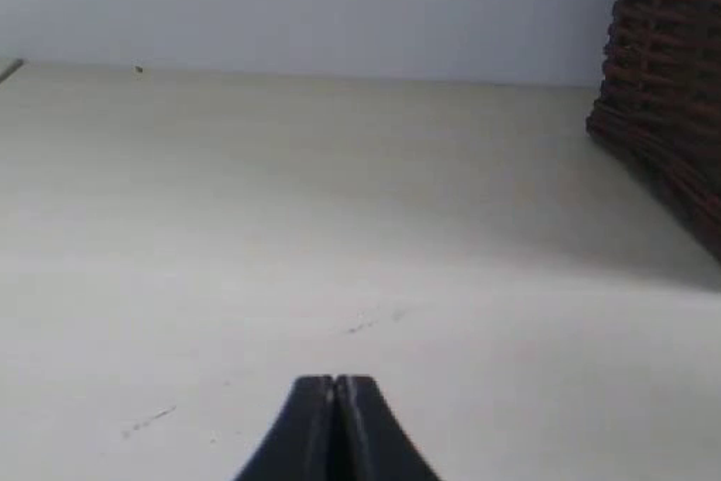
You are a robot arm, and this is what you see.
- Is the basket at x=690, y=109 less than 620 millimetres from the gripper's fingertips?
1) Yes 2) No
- 1) Yes
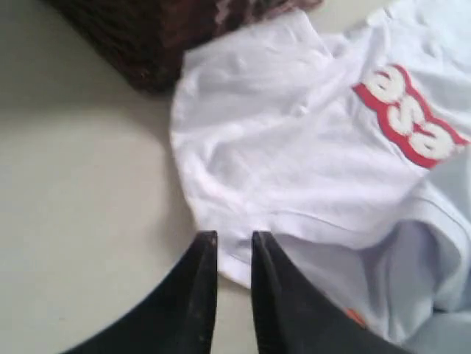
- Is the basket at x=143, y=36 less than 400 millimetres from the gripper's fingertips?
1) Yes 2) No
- 1) Yes
